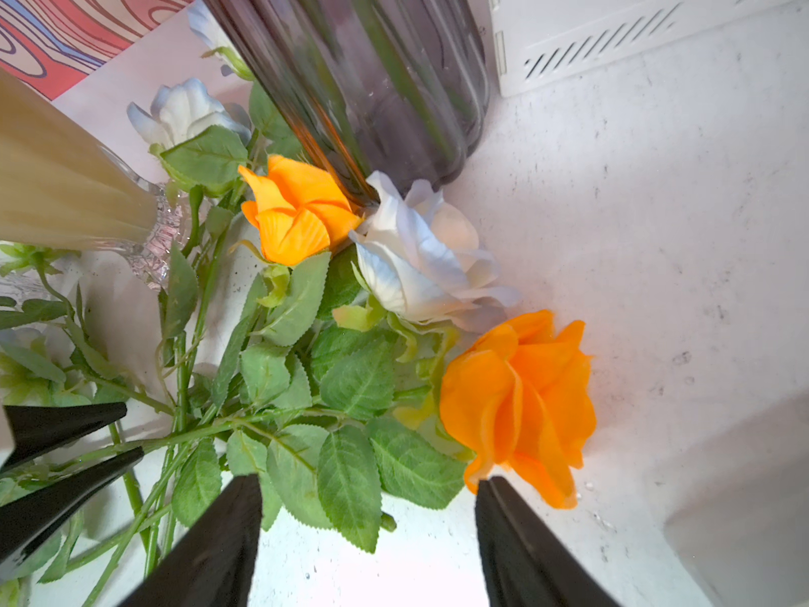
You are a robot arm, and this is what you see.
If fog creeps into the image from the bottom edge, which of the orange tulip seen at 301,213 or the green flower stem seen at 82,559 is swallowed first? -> the green flower stem
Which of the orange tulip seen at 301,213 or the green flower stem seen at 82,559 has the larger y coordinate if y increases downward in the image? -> the green flower stem
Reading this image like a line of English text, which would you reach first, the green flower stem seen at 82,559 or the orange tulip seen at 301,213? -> the green flower stem
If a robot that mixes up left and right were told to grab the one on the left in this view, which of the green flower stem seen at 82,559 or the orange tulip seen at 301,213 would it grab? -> the orange tulip
